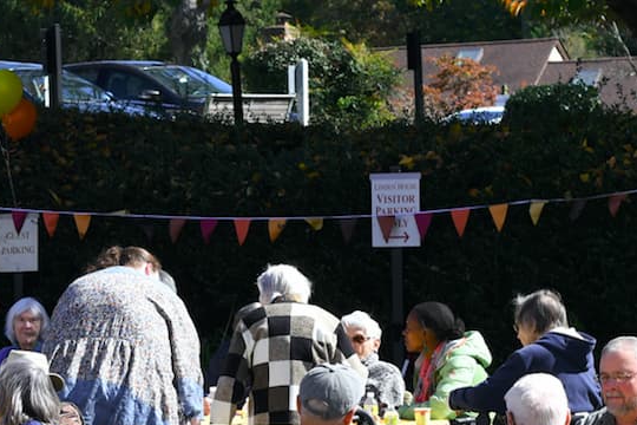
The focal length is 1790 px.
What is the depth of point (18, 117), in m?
14.359
